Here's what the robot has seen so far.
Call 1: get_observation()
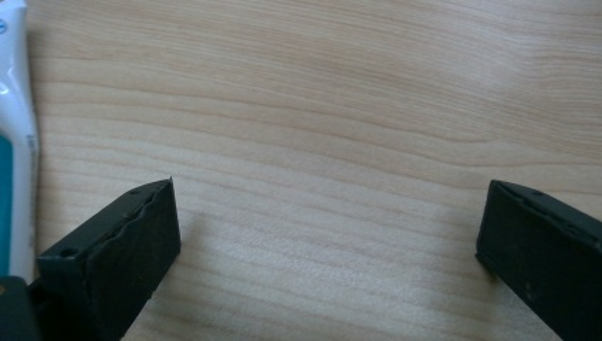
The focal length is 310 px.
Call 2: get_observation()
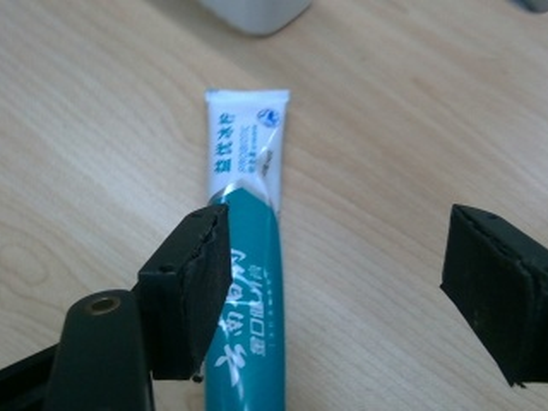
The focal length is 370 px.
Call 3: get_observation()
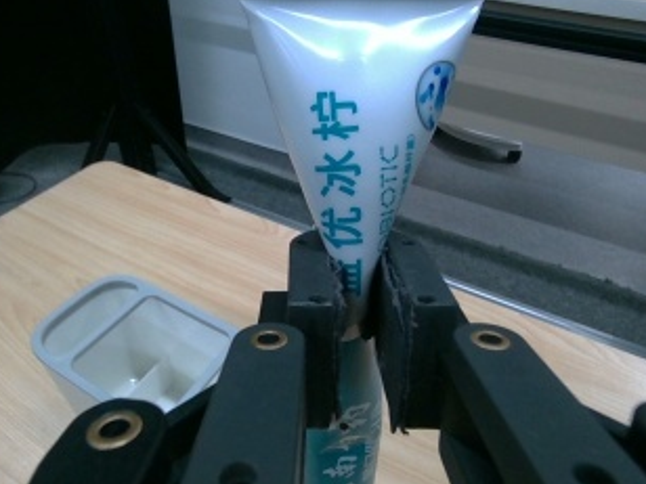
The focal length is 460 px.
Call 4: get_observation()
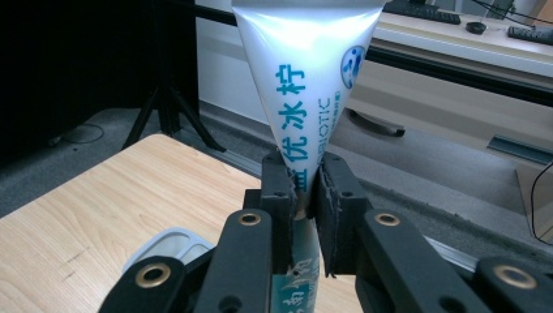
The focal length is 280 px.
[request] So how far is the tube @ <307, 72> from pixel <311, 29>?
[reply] 0.010 metres.
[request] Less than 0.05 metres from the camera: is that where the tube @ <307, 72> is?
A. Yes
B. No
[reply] B.
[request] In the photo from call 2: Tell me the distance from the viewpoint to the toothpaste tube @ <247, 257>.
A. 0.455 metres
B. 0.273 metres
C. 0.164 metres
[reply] C.
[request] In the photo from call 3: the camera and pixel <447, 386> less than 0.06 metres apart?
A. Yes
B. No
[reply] B.
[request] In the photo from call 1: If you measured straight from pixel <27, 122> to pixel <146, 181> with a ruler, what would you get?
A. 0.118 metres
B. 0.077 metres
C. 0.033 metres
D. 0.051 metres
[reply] D.
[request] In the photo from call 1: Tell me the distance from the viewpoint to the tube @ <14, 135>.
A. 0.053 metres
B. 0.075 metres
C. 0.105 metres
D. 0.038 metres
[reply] C.
